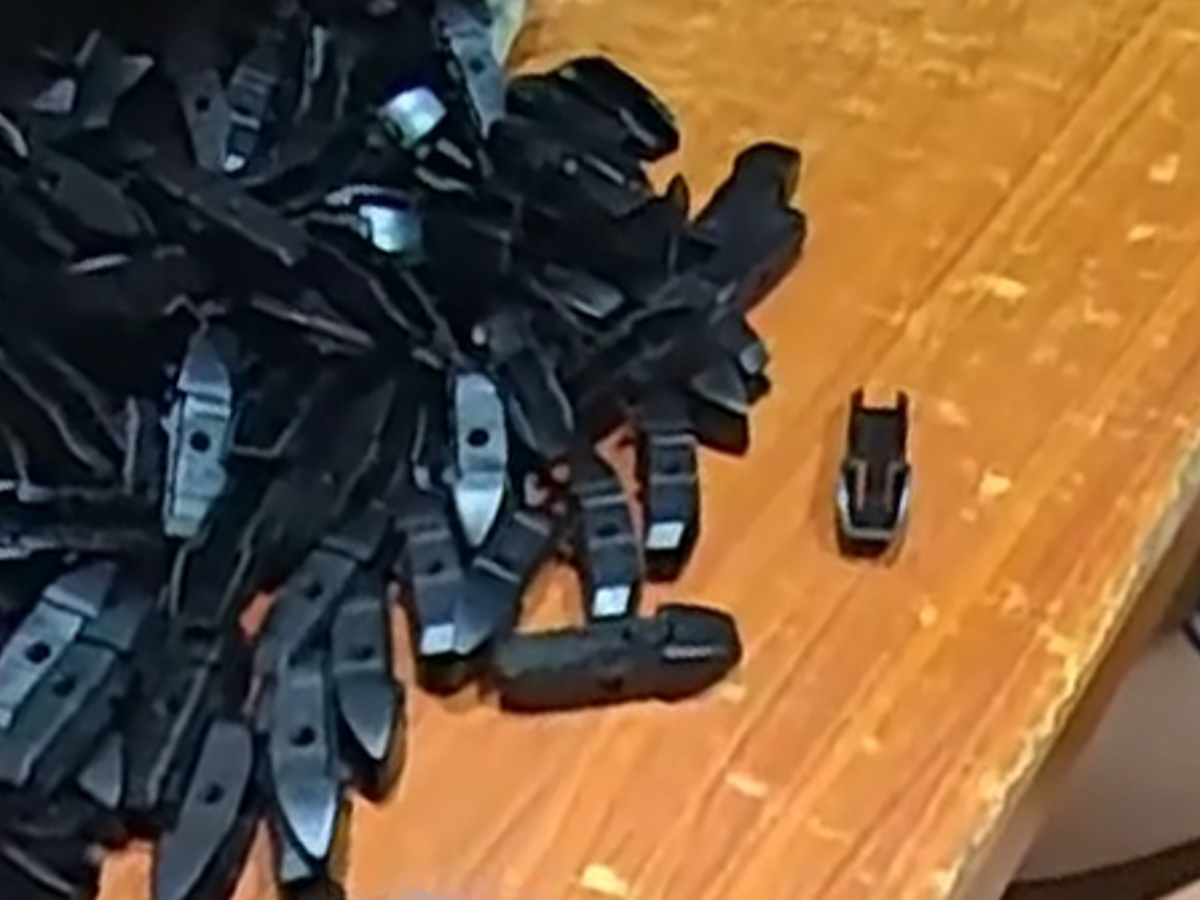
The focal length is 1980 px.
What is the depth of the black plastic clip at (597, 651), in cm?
44.7
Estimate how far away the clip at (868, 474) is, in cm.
48.9
